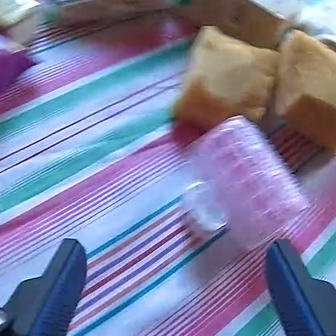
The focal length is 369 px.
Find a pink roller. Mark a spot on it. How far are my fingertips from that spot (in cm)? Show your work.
Where the fingertips would meet: at (174, 243), depth ≈ 13.1 cm
Pink roller: at (244, 184), depth ≈ 18.7 cm
Ahead = object depth - fingertip depth = 18.7 - 13.1 = 5.6 cm
Right of the fingertips ≈ 3.6 cm
Down from the fingertips ≈ -1.5 cm
Straight-line distance = √(ahead² + right² + down²) = √(5.6² + 3.6² + (-1.5)²) = 6.8 cm
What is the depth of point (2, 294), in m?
0.158
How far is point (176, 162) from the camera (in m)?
0.224
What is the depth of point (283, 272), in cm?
10.2
